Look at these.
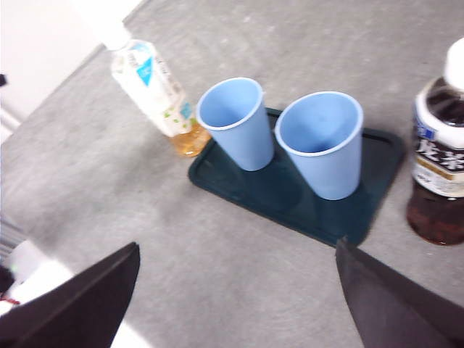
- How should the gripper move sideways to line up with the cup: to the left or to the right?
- right
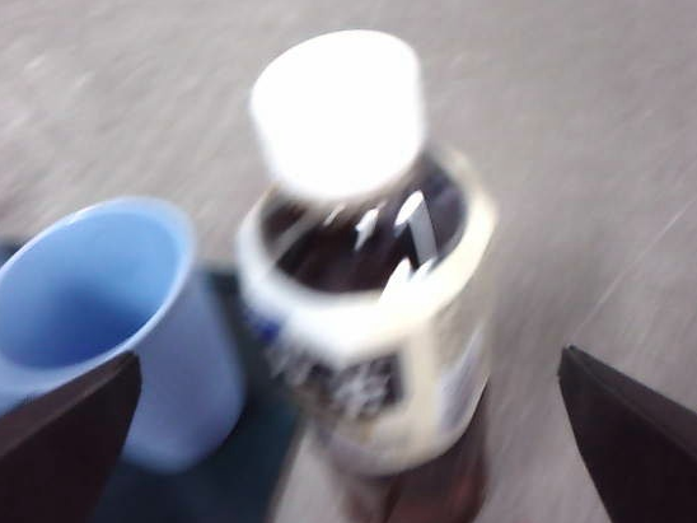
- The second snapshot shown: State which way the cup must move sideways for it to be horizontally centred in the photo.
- right
